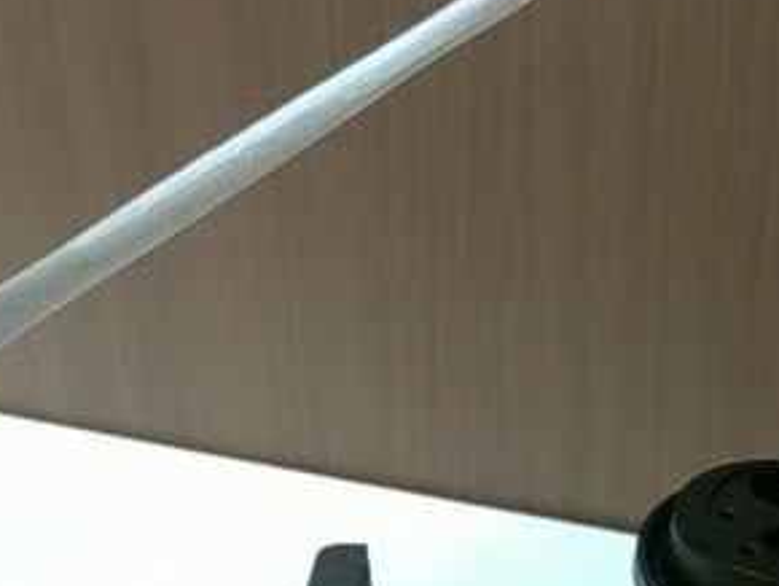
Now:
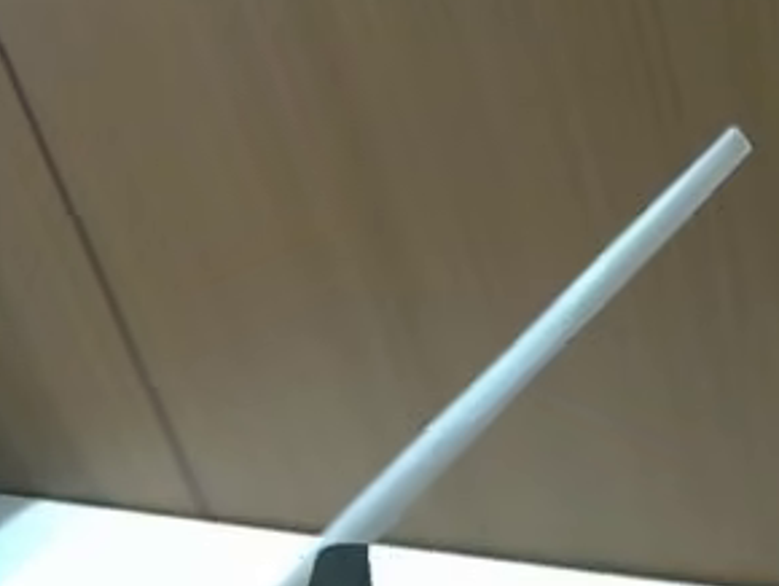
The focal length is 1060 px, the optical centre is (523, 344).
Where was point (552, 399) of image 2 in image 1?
[293, 271]
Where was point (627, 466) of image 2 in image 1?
[361, 355]
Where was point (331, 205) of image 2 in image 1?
[80, 10]
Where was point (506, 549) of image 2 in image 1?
[201, 439]
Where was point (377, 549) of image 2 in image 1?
[43, 426]
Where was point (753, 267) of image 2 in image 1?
[542, 155]
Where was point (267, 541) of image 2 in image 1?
out of view
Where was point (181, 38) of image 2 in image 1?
out of view
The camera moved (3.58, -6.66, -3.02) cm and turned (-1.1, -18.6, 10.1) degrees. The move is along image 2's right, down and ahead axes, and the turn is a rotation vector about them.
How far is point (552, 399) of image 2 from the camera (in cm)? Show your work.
Match in image 1: (293, 271)
Lens distortion: small
Without the rotation = (293, 271) rotated by (1.1, 18.6, -10.1) degrees = (628, 263)
Disparity in y = 263 - 399 = -136 px
Pixels from centre = 263 - 344 = -81 px
Depth = (focal length × move down - pixels from centre × move ahead) / disparity = (1060 × (-6.66) - (-81) × (-3.02)) / (-136) = (-7059.6 - 244.62) / (-136) = -7304.22 / (-136) = 53.7 cm
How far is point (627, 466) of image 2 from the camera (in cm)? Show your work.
Match in image 1: (361, 355)
Lens distortion: small
Without the rotation = (361, 355) rotated by (1.1, 18.6, -10.1) degrees = (709, 332)
Disparity in y = 332 - 466 = -134 px
Pixels from centre = 332 - 344 = -12 px
Depth = (focal length × move down - pixels from centre × move ahead) / disparity = (1060 × (-6.66) - (-12) × (-3.02)) / (-134) = (-7059.6 - 36.24) / (-134) = -7095.84 / (-134) = 53.0 cm
